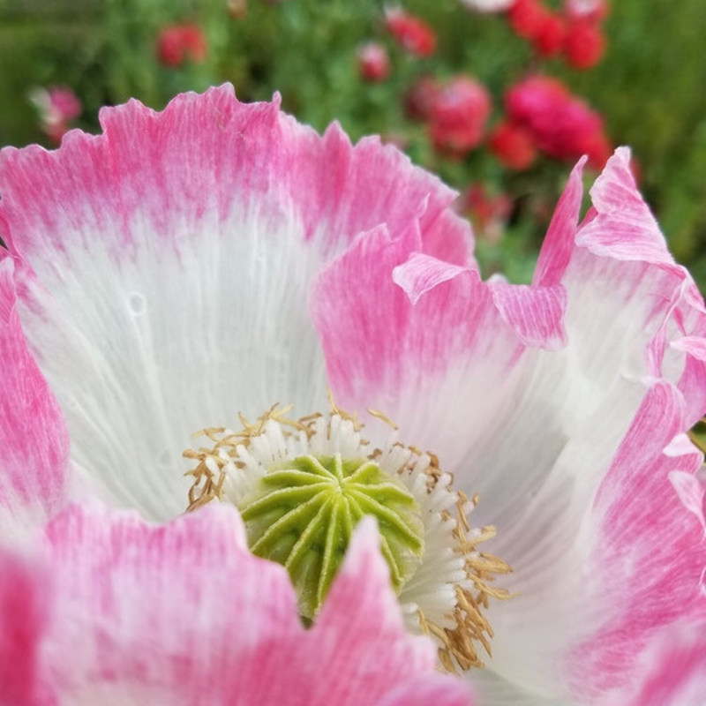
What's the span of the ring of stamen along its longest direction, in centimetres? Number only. 3.5
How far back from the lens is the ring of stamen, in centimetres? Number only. 15.5
